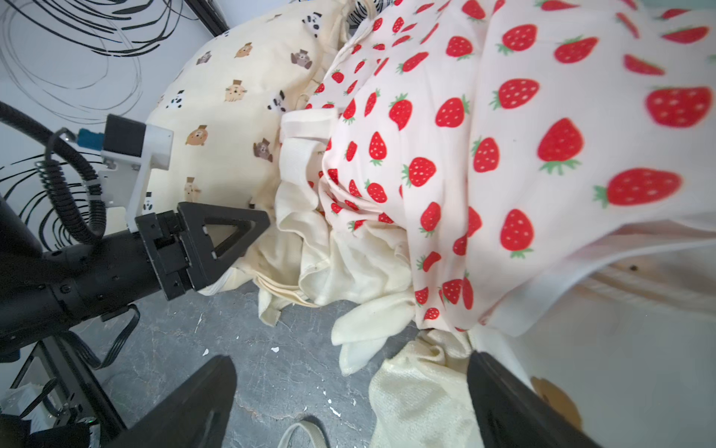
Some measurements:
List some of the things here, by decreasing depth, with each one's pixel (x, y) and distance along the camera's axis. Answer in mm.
1. white strap: [296, 153]; 261 mm
2. white strap: [320, 124]; 250 mm
3. strawberry print fabric: [505, 139]; 119 mm
4. white strap: [520, 308]; 118 mm

